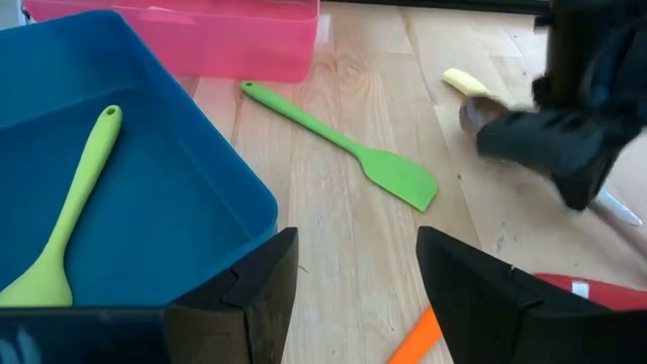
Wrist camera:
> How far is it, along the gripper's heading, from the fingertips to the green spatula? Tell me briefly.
18.2 centimetres.
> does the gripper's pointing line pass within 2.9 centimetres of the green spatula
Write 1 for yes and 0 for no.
1
